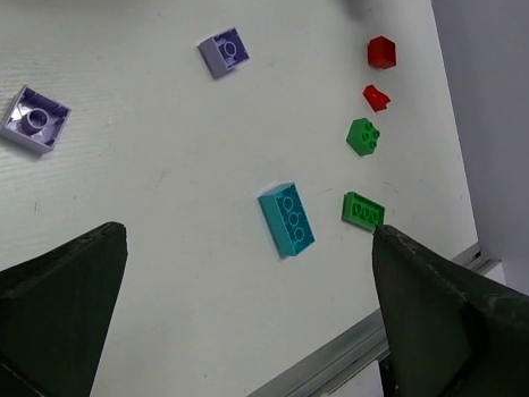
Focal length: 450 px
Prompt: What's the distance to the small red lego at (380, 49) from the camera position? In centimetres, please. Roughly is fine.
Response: It's roughly 56 cm from the lens.

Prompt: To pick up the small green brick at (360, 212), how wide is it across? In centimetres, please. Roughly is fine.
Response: Approximately 4 cm.

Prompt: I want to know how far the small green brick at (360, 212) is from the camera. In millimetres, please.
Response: Looks like 514 mm.

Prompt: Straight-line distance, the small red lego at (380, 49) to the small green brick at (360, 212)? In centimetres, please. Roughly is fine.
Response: 21 cm

